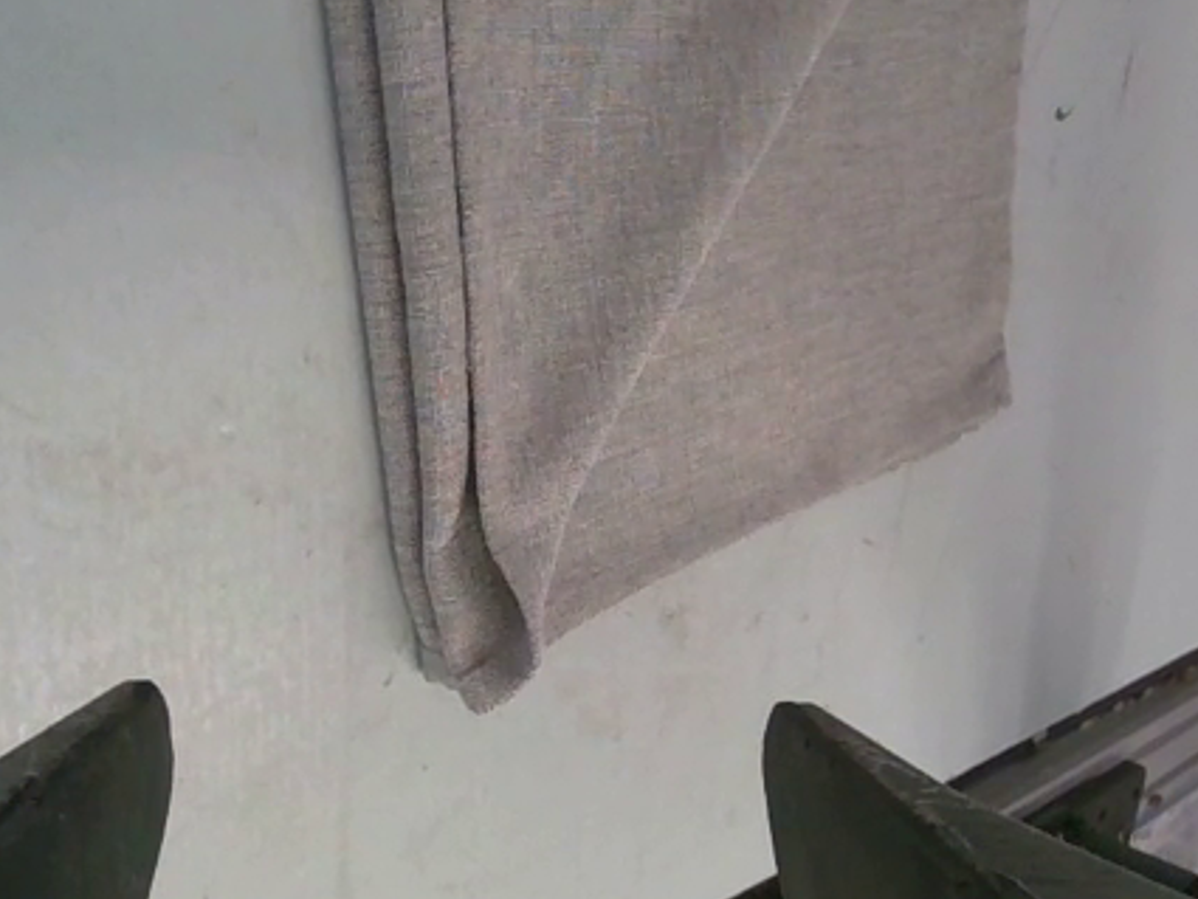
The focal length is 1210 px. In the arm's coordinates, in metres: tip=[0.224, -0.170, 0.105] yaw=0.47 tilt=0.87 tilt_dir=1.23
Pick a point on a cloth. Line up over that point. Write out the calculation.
Cloth: pixel (683, 94)
Where the gripper would land: (113, 554)
Error right in the picture ≈ 0.142 m
Error up in the picture ≈ 0.083 m
Picture right, in the arm's axes = (cos(yaw), sin(yaw)) = (cos(0.47), sin(0.47)) = (0.892, 0.453)
Picture up, in the arm's axes = (-sin(yaw), cos(yaw)) = (-0.453, 0.892)
Move = error right * picture right + error up * picture up = 0.142 * (0.892, 0.453) + 0.083 * (-0.453, 0.892) = (0.089, 0.138) m
Target = tip + move = (0.224, -0.170) + (0.089, 0.138) = (0.313, -0.032) m
Length of the move = sqrt(0.089^2 + 0.138^2) = 0.164 m
Lined up to begin with (within 0.02 m)? 0.164 >= 0.02, so no
